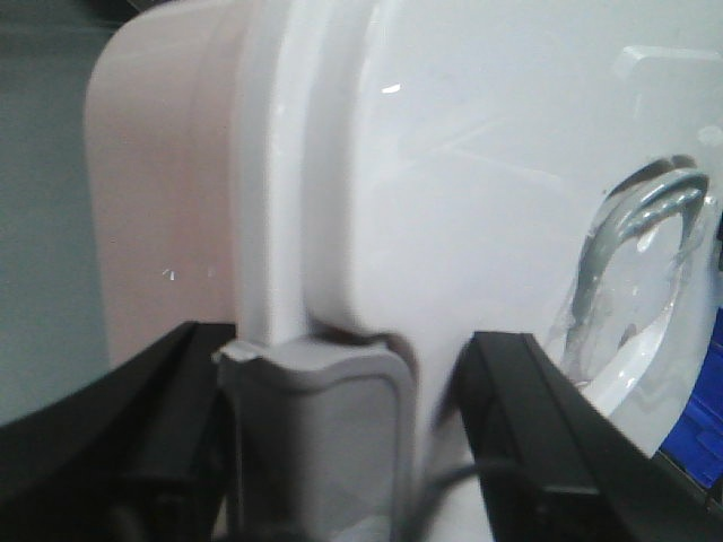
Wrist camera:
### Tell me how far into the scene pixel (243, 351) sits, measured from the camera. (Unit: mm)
Roughly 88 millimetres.

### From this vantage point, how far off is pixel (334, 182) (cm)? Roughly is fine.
Roughly 8 centimetres.

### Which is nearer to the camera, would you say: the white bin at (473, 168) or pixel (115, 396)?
Pixel (115, 396).

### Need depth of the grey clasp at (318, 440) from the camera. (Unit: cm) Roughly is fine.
Roughly 8 centimetres.

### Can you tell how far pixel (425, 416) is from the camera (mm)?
Roughly 108 millimetres.

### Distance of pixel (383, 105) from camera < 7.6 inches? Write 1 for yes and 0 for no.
1

